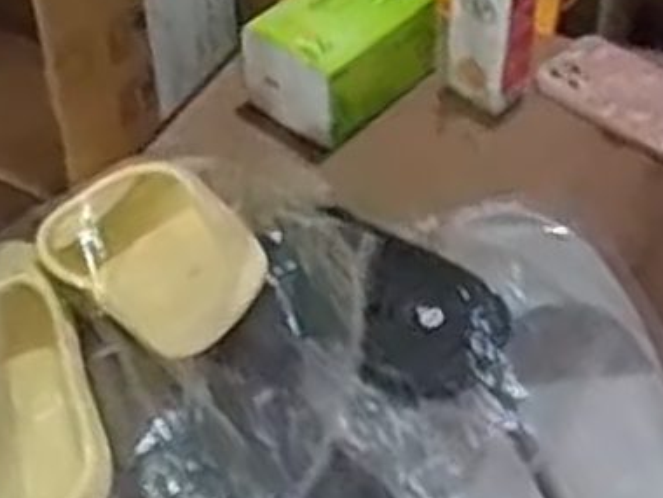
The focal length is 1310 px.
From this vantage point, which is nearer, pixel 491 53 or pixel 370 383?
pixel 370 383

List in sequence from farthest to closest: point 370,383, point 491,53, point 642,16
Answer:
point 642,16, point 491,53, point 370,383

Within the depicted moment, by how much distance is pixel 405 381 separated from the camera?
73.0 centimetres

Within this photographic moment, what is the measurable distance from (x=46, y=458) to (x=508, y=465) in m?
0.257

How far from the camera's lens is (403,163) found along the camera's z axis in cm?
101.3

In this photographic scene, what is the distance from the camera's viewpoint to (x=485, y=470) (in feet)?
2.438

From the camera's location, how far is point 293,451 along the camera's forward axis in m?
0.694

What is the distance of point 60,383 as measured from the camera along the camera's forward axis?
0.766 meters

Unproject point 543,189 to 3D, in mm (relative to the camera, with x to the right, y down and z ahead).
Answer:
(156, -44, 959)

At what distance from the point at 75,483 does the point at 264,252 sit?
0.539 feet

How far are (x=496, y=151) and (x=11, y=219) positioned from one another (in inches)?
14.01

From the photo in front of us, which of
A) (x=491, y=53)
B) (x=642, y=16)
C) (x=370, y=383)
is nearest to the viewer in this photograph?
(x=370, y=383)

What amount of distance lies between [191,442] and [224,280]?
9.2 centimetres

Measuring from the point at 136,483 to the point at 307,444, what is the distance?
117mm

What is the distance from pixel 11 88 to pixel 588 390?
479 millimetres

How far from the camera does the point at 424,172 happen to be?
3.304 ft

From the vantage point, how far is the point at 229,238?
768 mm

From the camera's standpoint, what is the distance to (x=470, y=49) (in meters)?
0.960

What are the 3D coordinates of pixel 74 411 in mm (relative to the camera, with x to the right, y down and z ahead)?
(-148, 92, 760)

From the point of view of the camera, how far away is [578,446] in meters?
0.773

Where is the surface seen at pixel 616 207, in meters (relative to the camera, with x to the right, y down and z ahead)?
(0.204, -0.030, 0.932)
